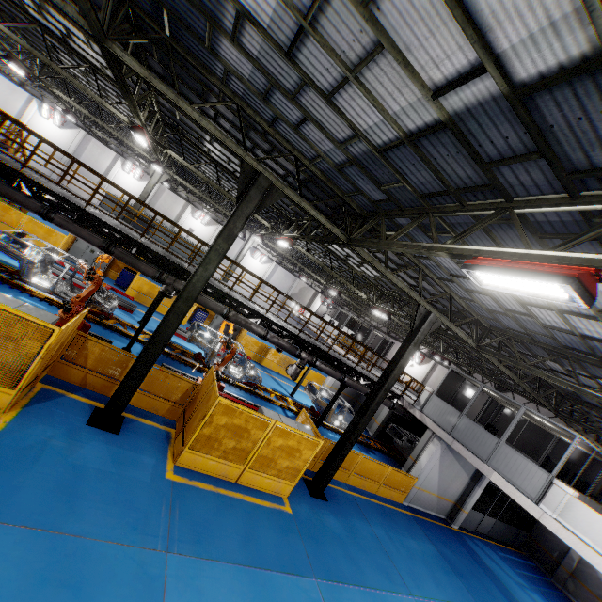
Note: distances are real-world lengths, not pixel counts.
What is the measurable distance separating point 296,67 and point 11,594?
926cm

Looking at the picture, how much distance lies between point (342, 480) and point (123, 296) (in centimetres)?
1583

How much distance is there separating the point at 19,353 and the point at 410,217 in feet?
31.4

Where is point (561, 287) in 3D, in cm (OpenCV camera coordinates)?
(329, -17, 380)

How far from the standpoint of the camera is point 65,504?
18.9 ft

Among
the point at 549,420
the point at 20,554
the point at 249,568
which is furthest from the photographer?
the point at 549,420

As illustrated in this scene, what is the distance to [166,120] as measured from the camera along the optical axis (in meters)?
13.5

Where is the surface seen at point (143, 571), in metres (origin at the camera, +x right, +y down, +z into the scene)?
(-2.89, 4.96, 5.52)

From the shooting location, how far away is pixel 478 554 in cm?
1491

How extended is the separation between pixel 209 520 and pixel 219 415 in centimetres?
243

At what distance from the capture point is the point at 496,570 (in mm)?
14461

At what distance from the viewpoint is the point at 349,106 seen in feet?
18.1

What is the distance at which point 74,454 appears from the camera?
682cm

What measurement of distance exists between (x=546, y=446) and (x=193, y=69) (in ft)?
94.8

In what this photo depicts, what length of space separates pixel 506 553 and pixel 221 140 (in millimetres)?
25141

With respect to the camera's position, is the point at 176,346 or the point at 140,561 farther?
the point at 176,346

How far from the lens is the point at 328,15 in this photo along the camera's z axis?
4090 mm

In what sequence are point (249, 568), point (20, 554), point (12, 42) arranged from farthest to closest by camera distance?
1. point (12, 42)
2. point (249, 568)
3. point (20, 554)

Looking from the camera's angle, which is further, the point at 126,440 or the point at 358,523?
the point at 358,523

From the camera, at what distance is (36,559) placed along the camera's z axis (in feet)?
15.7

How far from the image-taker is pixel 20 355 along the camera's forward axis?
6.60m

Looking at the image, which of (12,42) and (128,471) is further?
(12,42)

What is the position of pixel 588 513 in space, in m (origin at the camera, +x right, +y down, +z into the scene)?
(9.50, 7.01, 9.95)
